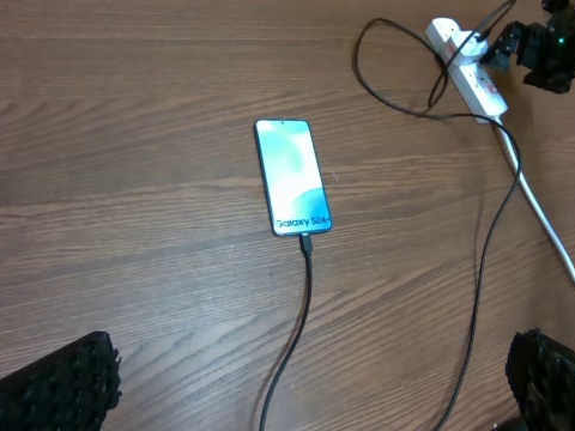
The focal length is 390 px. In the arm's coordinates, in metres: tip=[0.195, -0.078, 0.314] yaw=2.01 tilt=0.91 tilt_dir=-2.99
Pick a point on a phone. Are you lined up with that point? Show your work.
Phone: at (298, 207)
Where the gripper would land if lowered straight down: (189, 374)
Error right in the picture ≈ 0.106 m
Error up in the picture ≈ 0.191 m
Picture right, in the arm's axes = (cos(yaw), sin(yaw)) = (cos(2.01), sin(2.01)) = (-0.425, 0.905)
Picture up, in the arm's axes = (-sin(yaw), cos(yaw)) = (-0.905, -0.425)
Move = error right · picture right + error up · picture up = 0.106 · (-0.425, 0.905) + 0.191 · (-0.905, -0.425) = (-0.218, 0.015) m
Goal = tip + move = (0.195, -0.078) + (-0.218, 0.015) = (-0.023, -0.063) m
Distance to move = √((-0.218)² + 0.015²) = 0.219 m
Lined up (within 0.02 m)? 0.219 ≥ 0.02, so no
